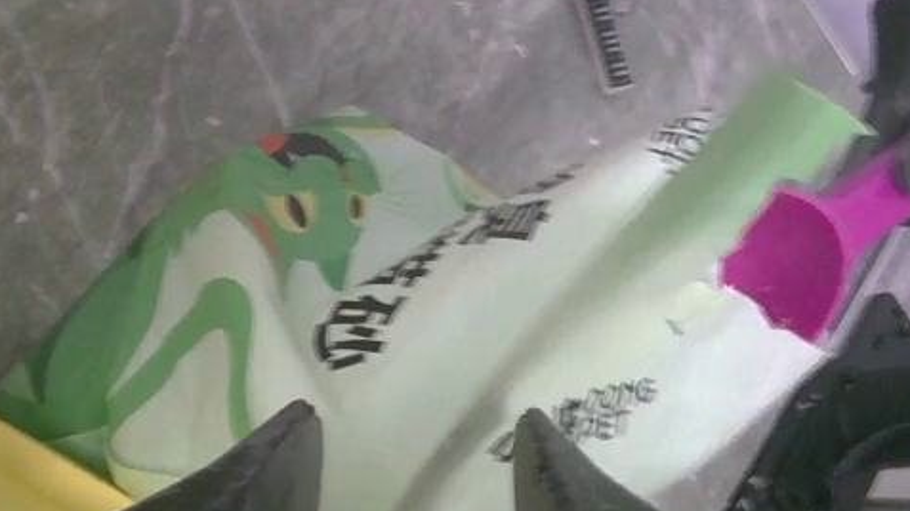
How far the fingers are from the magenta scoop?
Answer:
Approx. 17.7cm.
